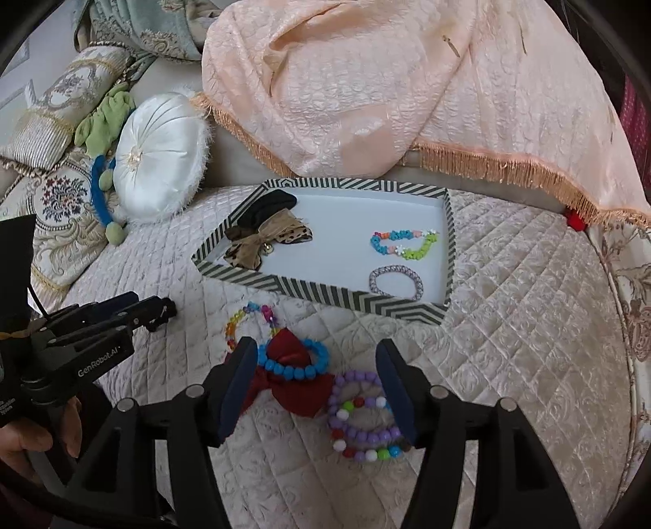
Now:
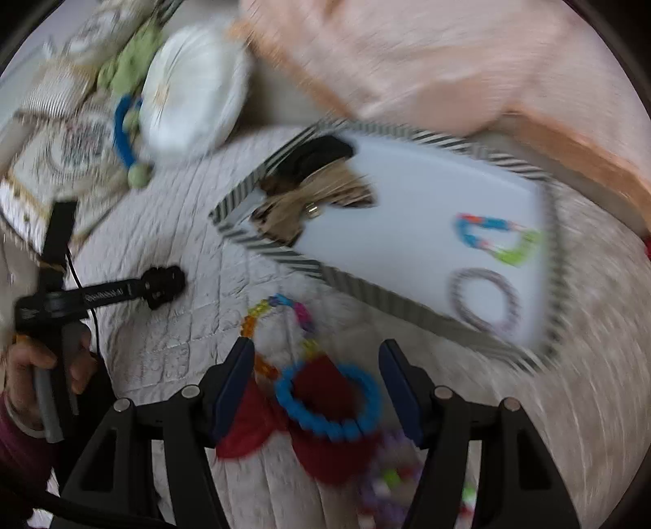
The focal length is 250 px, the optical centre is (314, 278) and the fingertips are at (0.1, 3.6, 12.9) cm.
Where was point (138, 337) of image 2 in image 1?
[140, 355]
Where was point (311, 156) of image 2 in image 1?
[263, 208]
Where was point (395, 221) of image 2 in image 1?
[328, 248]
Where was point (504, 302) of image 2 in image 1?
[411, 284]
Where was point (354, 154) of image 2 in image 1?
[296, 204]
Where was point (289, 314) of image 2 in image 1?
[259, 316]
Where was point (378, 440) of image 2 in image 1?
[332, 381]
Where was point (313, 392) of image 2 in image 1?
[282, 355]
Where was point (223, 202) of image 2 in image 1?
[202, 247]
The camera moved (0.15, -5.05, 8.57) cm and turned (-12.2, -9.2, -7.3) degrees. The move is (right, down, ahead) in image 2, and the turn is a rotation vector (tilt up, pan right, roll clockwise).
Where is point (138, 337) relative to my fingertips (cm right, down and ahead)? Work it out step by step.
In image 1: (140, 355)
Lens distortion: large, but it has little effect on this depth
Corrected for the turn = (140, 355) rotated by (12.2, 9.2, 7.3) degrees = (194, 278)
Parallax in y = 278 - 337 = -59 px
Pixels from centre = 278 - 278 = 0 px
Depth = (focal length · move down - pixels from centre · move ahead) / parallax = (250 · (-5.05) - 0 · 8.57) / (-59) = (-1262.5 - 0) / (-59) = -1262.5 / (-59) = 21.4 cm
Right of the camera ≈ -18.9 cm
Down from the camera ≈ 6.4 cm
Offset = (right, down, depth) - fingertips = (-18.9, 6.4, 21.4) - (0.1, 3.6, 12.9) = (-19.0, 2.8, 8.5) cm
Between the fingers? no
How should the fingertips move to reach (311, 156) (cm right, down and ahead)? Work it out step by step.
In image 1: (263, 208)
Lens distortion: too large to triangulate
Depth ≈ 26.4 cm
Right of the camera ≈ -0.4 cm
Down from the camera ≈ -14.1 cm
Offset = (right, down, depth) - fingertips = (-0.4, -14.1, 26.4) - (0.1, 3.6, 12.9) = (-0.5, -17.7, 13.5) cm
Between the fingers? no
